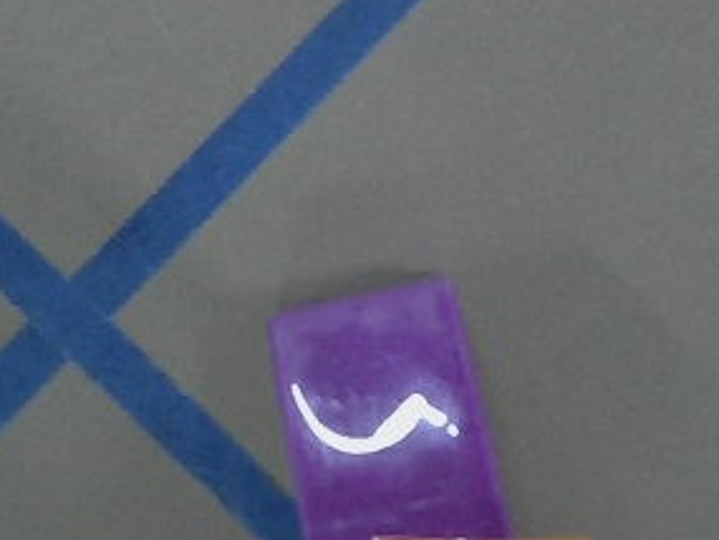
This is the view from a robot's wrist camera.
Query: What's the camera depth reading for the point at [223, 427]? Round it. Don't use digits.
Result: Twenty-one centimetres.
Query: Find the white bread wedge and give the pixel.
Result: Not in this picture.
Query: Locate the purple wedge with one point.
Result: [382, 430]
